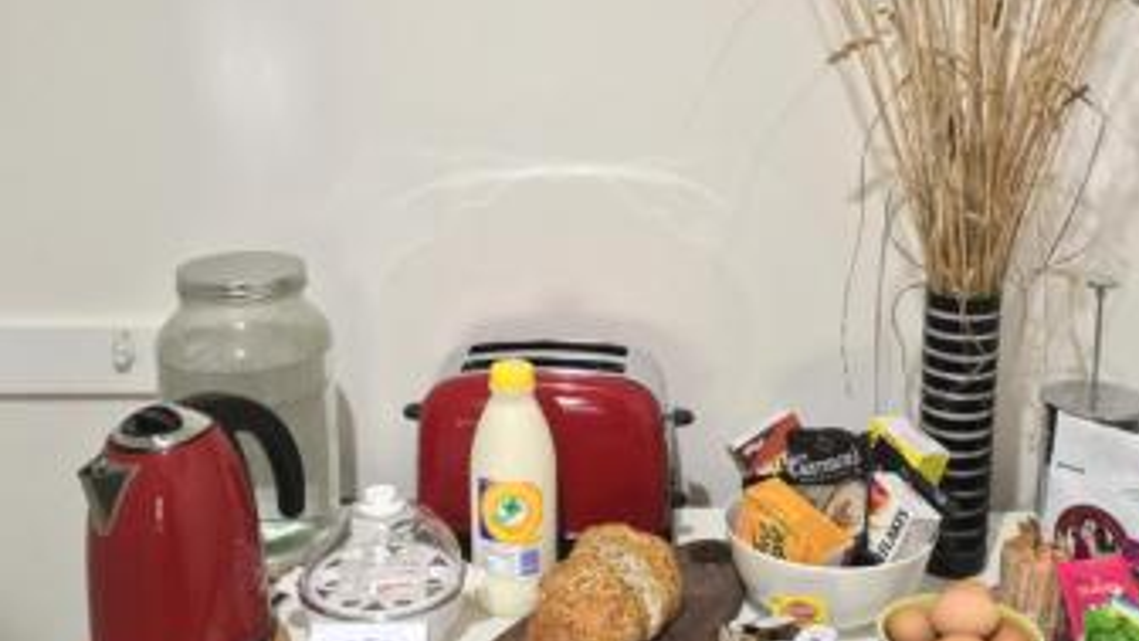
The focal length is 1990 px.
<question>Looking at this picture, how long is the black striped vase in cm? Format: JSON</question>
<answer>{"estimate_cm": 25}</answer>
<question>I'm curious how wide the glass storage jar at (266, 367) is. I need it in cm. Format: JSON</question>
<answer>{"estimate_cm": 16}</answer>
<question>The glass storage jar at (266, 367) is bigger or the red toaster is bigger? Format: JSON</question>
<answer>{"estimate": "glass storage jar"}</answer>
